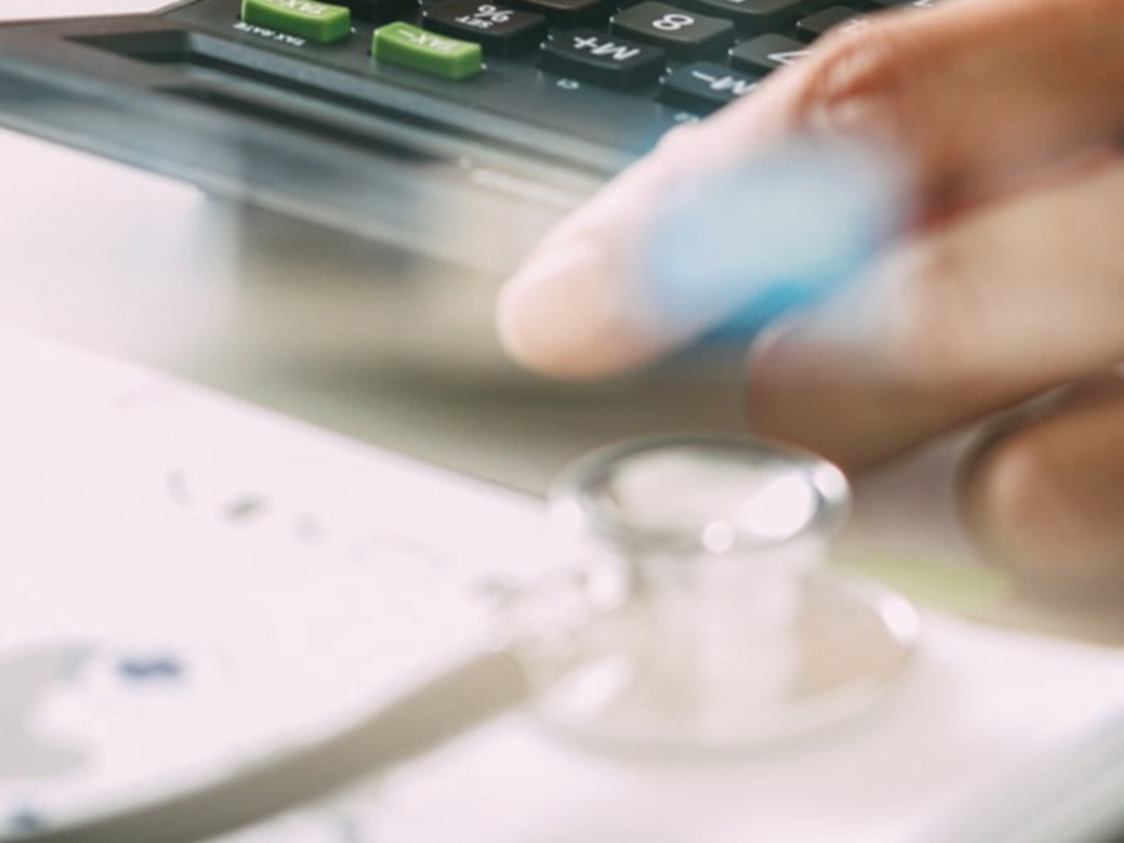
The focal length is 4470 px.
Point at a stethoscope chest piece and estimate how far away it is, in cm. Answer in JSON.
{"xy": [710, 600], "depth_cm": 51.9}
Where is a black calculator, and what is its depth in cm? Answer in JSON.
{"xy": [447, 53], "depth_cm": 60.8}
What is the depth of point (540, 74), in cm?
61.1
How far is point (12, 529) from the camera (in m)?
0.544
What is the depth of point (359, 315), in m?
0.601
